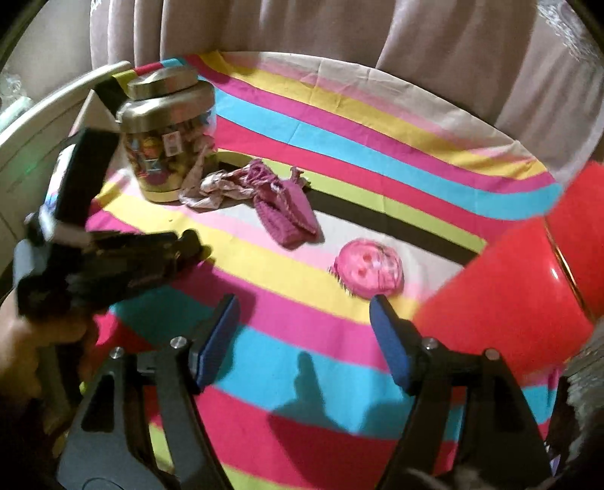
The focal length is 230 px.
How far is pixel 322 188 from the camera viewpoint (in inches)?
13.22

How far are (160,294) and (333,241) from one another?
0.656 ft

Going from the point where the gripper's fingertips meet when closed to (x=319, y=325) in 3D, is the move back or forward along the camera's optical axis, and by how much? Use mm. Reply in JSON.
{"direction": "forward", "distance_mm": 72}

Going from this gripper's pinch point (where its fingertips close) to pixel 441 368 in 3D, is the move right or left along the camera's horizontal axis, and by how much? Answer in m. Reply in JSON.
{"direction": "right", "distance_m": 0.046}

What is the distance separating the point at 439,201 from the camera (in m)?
0.367

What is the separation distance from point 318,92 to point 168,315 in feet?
1.497

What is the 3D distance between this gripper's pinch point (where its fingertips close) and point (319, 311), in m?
0.090

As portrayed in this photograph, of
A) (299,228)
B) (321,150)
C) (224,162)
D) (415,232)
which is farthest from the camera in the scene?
(321,150)

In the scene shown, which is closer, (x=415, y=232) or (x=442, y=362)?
(x=442, y=362)

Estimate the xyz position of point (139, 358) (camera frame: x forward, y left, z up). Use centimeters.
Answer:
(6.5, 6.5, -4.9)

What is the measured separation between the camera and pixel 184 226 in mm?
254

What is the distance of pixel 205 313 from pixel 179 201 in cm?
16.6

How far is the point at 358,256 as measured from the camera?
0.237 meters

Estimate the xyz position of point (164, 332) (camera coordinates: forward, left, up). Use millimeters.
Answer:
(171, 130, -91)

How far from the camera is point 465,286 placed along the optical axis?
14.0cm

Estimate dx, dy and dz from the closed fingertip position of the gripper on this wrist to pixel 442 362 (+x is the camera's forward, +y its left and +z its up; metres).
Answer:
(-0.066, -0.048, -0.009)

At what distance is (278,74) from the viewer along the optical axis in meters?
0.401

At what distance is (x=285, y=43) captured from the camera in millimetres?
354

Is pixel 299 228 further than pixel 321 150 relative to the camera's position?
No

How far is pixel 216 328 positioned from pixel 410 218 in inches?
12.29

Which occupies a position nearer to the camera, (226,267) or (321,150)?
(226,267)

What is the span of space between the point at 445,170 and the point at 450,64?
22.5 centimetres

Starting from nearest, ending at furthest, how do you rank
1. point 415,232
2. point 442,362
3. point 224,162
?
1. point 442,362
2. point 415,232
3. point 224,162

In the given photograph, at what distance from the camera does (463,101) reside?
331 millimetres

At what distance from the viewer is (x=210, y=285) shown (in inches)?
8.34

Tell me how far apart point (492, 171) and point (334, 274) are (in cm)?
43.0

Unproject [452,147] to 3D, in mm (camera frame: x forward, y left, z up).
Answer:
(390, -305, 180)
